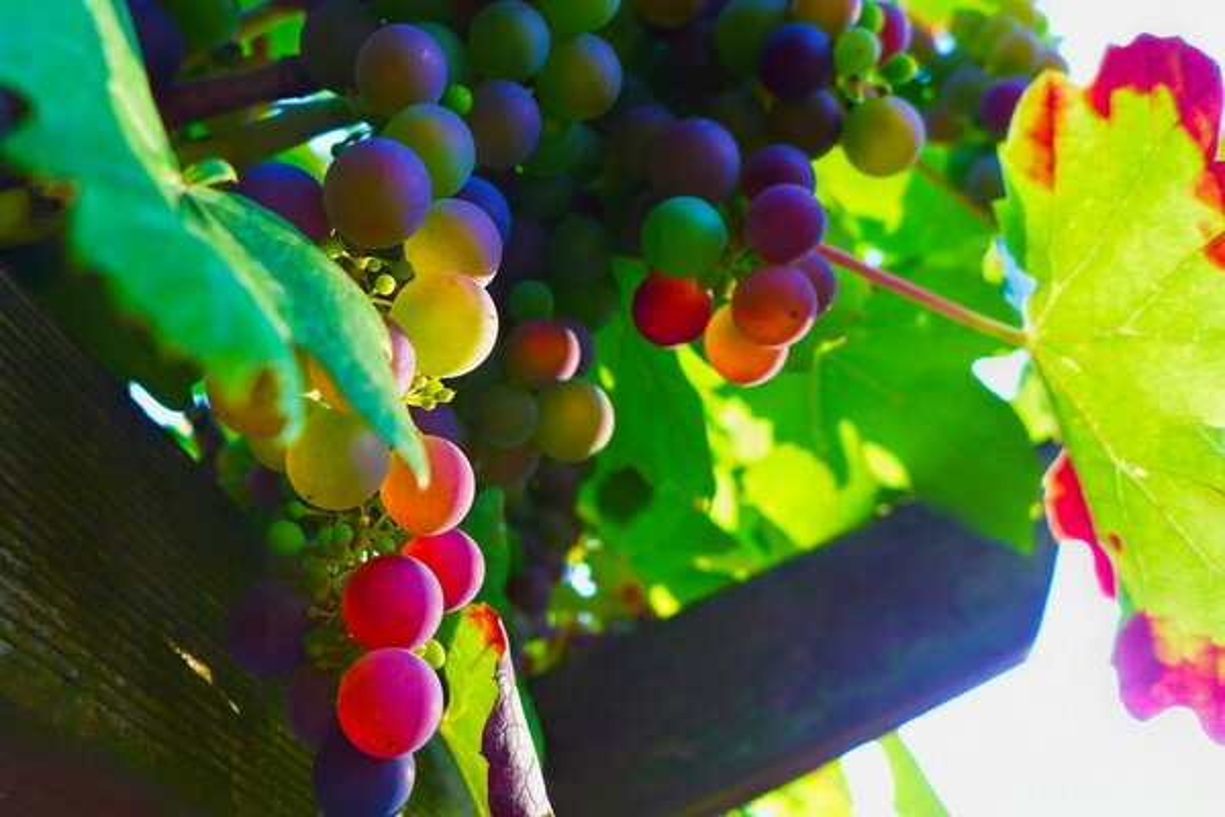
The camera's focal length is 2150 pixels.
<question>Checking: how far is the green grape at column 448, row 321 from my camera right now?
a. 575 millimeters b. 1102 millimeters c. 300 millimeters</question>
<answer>c.</answer>
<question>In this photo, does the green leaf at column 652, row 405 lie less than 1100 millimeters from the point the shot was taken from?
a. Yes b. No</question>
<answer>a.</answer>
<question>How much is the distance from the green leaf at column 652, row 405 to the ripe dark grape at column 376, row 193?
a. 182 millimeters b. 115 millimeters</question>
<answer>a.</answer>
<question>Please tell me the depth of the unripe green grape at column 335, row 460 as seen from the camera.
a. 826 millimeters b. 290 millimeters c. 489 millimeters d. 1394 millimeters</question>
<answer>b.</answer>
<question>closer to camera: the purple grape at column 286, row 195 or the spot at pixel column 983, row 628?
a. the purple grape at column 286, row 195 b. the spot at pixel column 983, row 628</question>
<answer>a.</answer>
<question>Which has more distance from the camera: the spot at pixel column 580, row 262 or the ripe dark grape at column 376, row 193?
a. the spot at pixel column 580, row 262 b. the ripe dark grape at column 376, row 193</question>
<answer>a.</answer>
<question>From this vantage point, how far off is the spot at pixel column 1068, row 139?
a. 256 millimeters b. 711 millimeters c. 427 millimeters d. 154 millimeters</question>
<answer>c.</answer>
